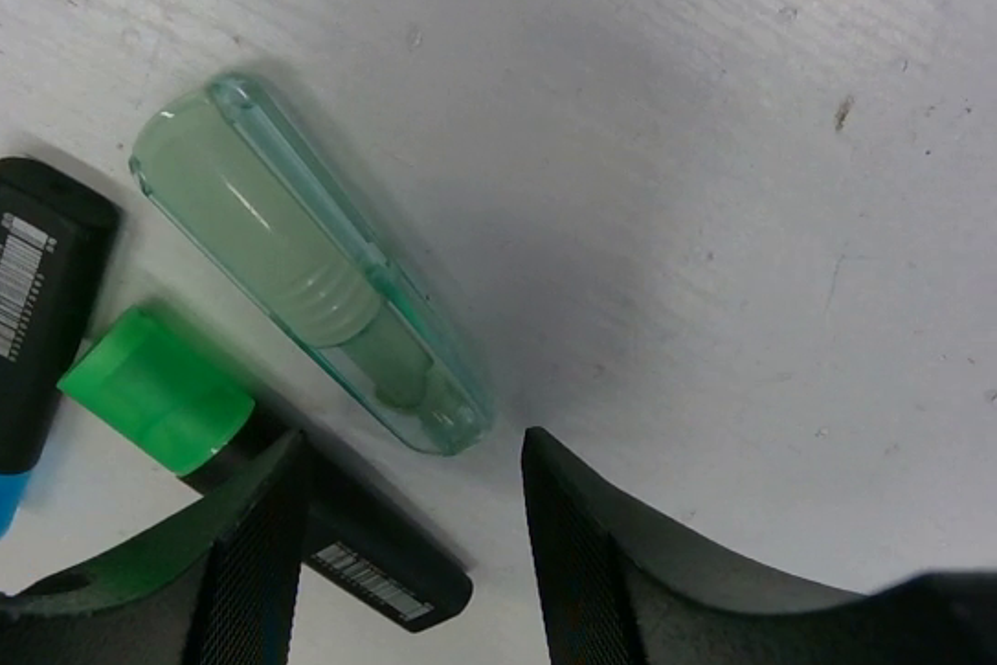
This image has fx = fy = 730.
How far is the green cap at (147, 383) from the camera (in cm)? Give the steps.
True span ≈ 3.2 cm
Opposite edges: (97, 343), (223, 443)
Span in the image = sqrt((223 - 97)^2 + (443 - 343)^2) = 161 px
Distance = focal length * true span / span in the image = 730 * 3.2 / 161 = 14.5 cm
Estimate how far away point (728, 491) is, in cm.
15.7
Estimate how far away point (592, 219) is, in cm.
12.6
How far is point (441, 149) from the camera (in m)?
0.12
